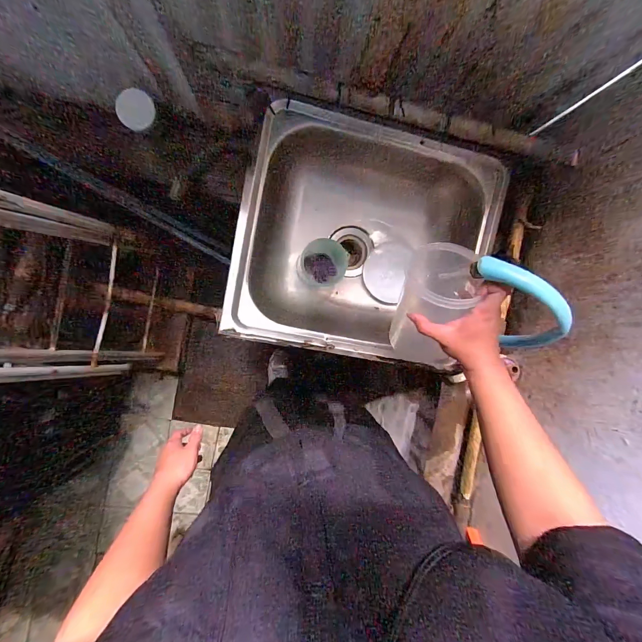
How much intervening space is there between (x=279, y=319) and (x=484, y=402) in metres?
0.475

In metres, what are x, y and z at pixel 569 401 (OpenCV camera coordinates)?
(0.408, 0.131, 0.513)

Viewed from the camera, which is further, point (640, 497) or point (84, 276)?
point (84, 276)

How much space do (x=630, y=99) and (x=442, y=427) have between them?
2.208ft

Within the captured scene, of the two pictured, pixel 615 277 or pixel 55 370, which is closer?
pixel 615 277

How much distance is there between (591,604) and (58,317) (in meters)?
0.937

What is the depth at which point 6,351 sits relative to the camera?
600 mm

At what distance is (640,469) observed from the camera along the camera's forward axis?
1.316 ft

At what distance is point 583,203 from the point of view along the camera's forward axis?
56.2 cm

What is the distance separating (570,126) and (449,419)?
632 mm

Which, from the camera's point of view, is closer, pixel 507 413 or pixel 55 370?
pixel 507 413

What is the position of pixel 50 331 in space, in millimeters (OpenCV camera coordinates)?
(-591, 21, 679)

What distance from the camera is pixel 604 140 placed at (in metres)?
0.547

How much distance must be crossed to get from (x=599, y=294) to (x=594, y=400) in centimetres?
16.8

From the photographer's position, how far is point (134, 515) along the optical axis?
0.434 metres

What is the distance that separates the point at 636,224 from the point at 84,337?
3.619ft

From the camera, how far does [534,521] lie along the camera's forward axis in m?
0.332

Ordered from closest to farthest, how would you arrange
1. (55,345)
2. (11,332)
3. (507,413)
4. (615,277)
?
(507,413) < (615,277) < (11,332) < (55,345)

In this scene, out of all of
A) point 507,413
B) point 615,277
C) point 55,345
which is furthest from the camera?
point 55,345

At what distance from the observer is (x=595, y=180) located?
54.9 centimetres

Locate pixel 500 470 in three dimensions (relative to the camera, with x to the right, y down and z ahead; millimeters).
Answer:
(219, 181, 380)

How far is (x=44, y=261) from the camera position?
25.10 inches

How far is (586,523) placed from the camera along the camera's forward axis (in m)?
0.302
